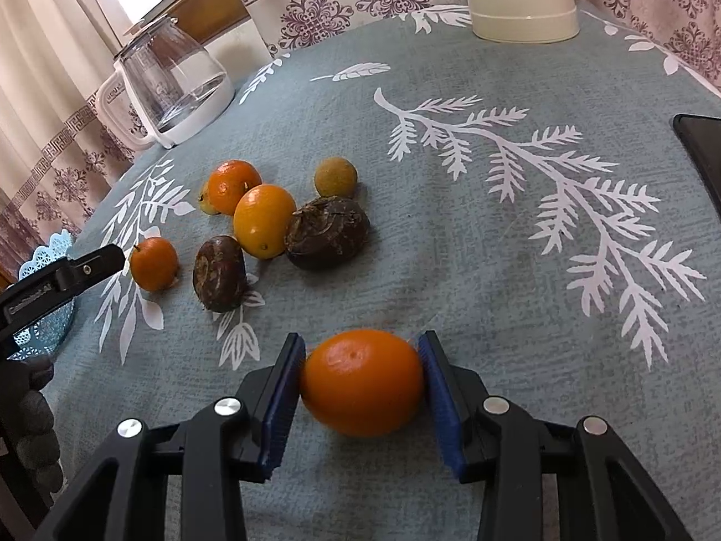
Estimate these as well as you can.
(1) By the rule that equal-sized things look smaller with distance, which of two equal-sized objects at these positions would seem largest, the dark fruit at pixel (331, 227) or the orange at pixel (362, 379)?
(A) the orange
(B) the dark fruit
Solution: (A) the orange
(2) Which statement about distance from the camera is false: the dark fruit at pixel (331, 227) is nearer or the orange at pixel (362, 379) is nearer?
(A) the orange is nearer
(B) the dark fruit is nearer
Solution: (B) the dark fruit is nearer
